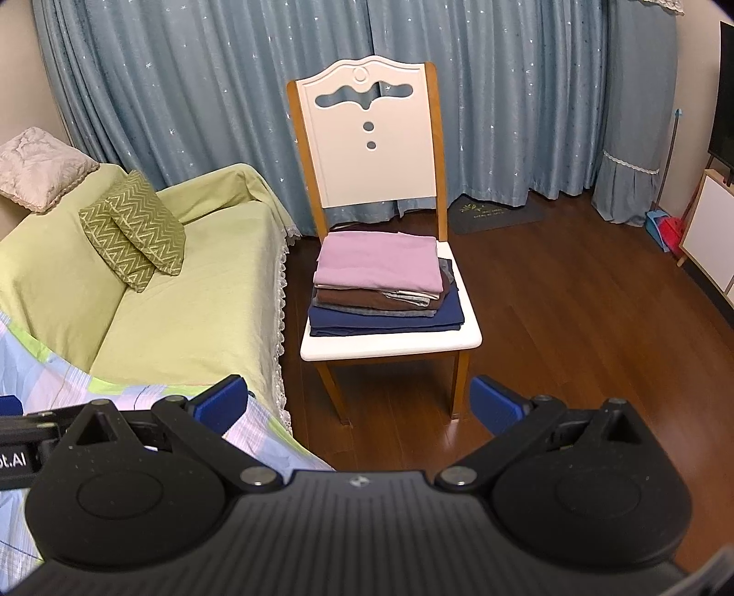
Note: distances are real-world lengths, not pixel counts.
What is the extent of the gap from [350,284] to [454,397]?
0.436m

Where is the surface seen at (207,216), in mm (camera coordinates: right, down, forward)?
(-629, -337, 1257)

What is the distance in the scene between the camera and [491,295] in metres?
1.262

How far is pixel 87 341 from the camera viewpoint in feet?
2.386

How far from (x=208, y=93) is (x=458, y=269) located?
1.294 m

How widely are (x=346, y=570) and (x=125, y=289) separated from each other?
1.233 m

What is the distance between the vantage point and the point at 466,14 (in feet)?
3.400

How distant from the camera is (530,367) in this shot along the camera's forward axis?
1.004 metres

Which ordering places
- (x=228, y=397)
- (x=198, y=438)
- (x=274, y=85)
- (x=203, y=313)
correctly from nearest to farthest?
(x=198, y=438) < (x=228, y=397) < (x=203, y=313) < (x=274, y=85)

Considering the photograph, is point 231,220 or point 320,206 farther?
point 231,220

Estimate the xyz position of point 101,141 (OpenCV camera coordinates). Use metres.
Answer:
(-1.137, -0.687, 1.038)

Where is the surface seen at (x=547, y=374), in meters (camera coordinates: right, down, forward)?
(0.601, 0.244, 0.975)

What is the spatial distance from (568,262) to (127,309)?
175.1 cm

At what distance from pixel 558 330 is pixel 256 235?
1.117m

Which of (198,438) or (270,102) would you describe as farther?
(270,102)

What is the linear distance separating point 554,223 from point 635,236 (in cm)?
53.3

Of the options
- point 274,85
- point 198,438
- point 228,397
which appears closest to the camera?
point 198,438

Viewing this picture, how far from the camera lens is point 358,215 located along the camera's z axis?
1.650 m

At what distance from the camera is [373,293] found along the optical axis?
65.2cm

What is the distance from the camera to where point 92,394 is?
629 millimetres

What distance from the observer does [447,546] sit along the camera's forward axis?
0.131 feet

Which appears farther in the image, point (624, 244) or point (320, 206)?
point (624, 244)

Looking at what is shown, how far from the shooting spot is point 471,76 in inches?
49.40
